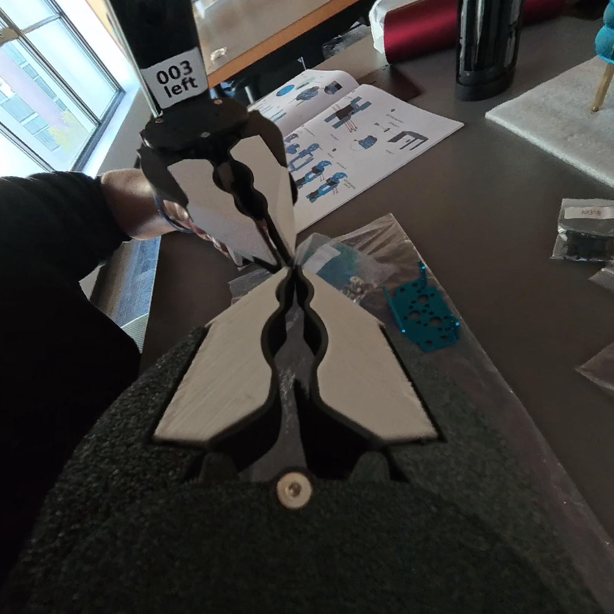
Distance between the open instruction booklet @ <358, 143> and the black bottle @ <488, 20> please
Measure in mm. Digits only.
155
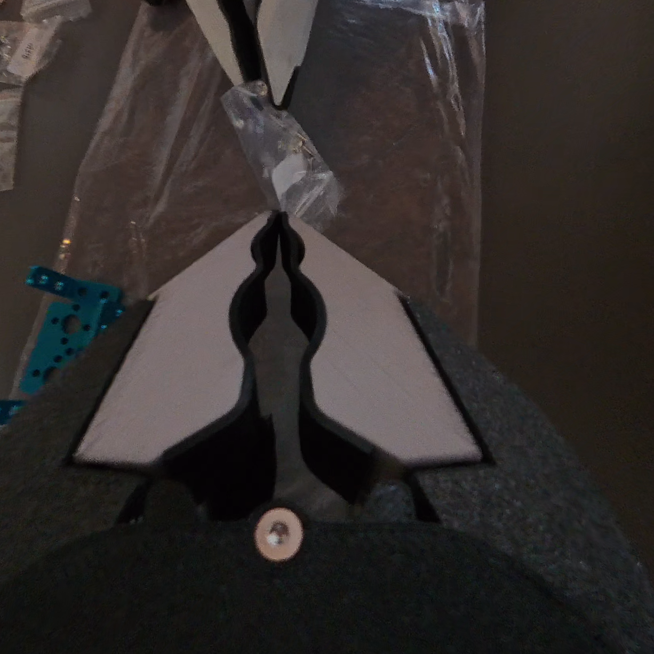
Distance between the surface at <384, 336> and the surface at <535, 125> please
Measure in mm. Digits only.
147
